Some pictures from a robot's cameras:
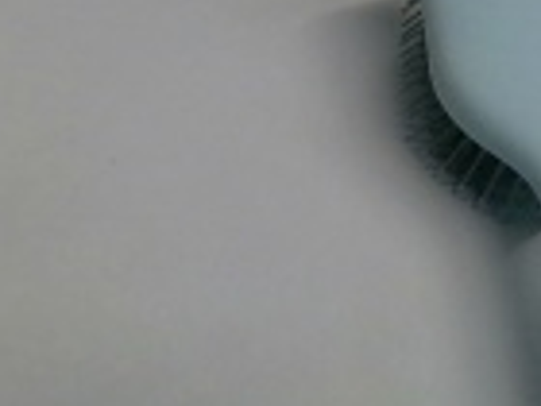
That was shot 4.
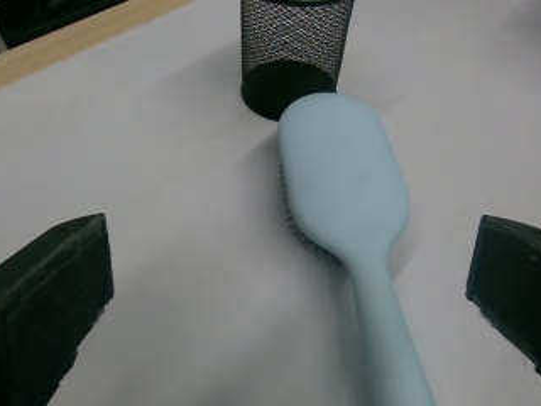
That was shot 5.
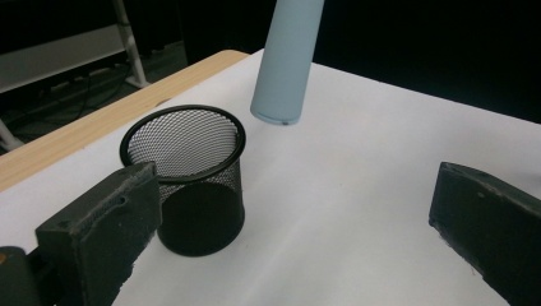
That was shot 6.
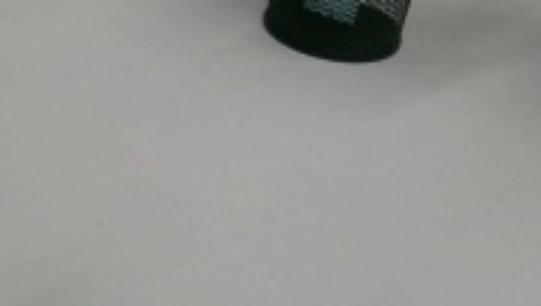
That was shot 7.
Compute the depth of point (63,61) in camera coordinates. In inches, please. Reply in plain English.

The camera sees point (63,61) at a depth of 11.6 inches.

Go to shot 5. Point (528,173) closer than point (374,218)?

no

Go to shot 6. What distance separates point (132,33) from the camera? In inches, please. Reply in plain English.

From the lens, point (132,33) is about 64.7 inches away.

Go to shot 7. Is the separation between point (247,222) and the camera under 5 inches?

no

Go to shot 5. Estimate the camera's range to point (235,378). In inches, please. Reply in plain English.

Looking through the camera, point (235,378) is about 7.3 inches away.

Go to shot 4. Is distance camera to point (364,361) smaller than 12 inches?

yes

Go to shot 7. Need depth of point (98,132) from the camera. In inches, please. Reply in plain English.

Point (98,132) lies at roughly 10.1 inches from the camera.

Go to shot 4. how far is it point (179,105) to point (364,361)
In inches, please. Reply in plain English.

The distance of point (179,105) from point (364,361) is about 3.9 inches.

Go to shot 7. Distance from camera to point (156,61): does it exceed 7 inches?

yes

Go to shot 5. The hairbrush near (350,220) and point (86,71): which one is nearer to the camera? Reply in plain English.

Depth-wise, of the hairbrush near (350,220) and point (86,71), the nearer is the hairbrush near (350,220).

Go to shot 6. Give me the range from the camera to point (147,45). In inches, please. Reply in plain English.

From the lens, point (147,45) is about 79.9 inches away.

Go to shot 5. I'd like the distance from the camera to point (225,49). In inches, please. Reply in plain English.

The distance between the lens and point (225,49) is 14.3 inches.

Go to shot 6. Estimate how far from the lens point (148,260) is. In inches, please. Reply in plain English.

The z-distance from the camera to point (148,260) is 9.3 inches.

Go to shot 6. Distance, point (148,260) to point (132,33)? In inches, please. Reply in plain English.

The distance of point (148,260) from point (132,33) is about 69.9 inches.

